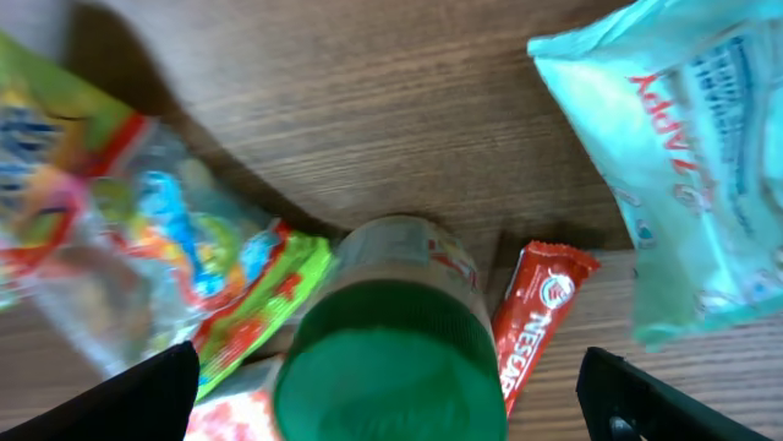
Q: Is the separation between the red stick pack @ x=537, y=311 and the tool tip below 50 mm? Yes or no?
A: No.
